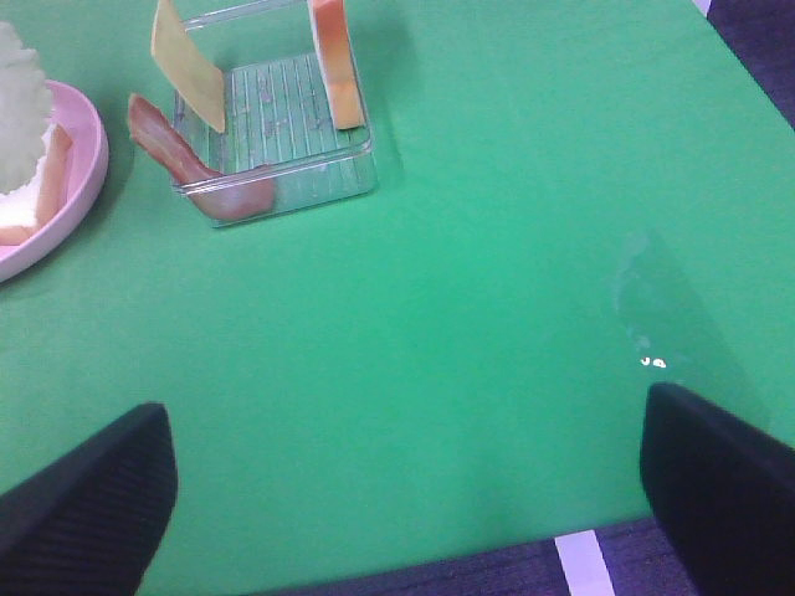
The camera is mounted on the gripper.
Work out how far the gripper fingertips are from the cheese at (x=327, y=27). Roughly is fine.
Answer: Roughly 33 cm
